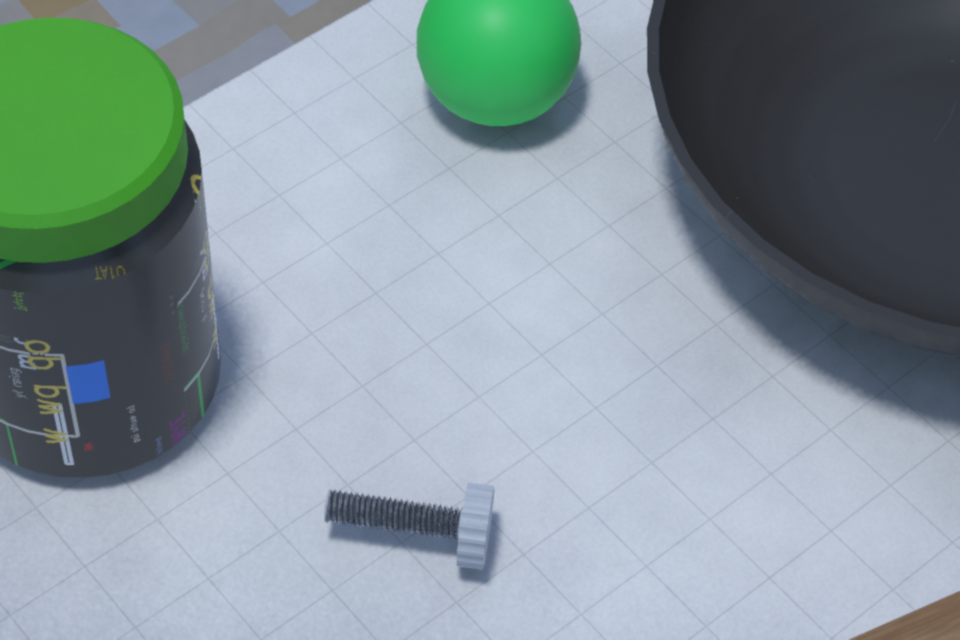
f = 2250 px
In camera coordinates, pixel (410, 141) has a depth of 58.9 cm.
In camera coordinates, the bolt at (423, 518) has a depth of 50.6 cm.
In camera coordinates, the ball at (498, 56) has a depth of 56.1 cm.
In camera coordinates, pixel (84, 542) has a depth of 51.4 cm.
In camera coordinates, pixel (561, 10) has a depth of 56.9 cm.
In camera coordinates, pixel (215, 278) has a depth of 56.0 cm.
